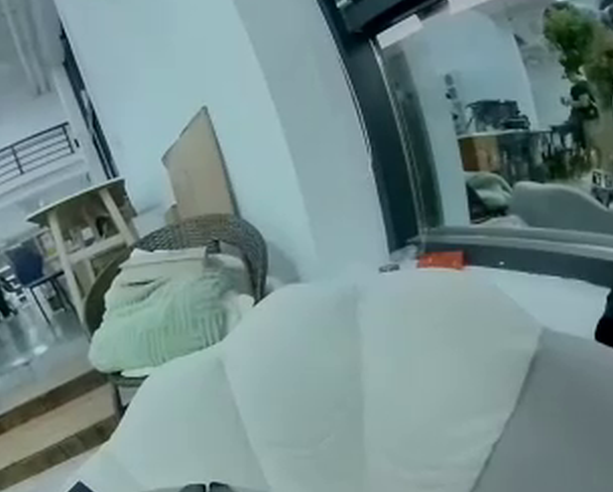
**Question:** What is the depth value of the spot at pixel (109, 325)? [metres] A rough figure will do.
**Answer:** Roughly 0.58 metres.

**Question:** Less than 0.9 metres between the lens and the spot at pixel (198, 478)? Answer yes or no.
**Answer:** yes

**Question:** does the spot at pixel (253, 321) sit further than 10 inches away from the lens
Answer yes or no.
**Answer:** yes

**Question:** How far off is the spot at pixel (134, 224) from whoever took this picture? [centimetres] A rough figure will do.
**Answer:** Its depth is about 160 centimetres.

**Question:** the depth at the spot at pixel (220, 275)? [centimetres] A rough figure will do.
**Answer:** 72 centimetres, roughly.

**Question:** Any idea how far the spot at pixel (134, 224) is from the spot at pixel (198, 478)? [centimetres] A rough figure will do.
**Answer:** They're about 157 centimetres apart.

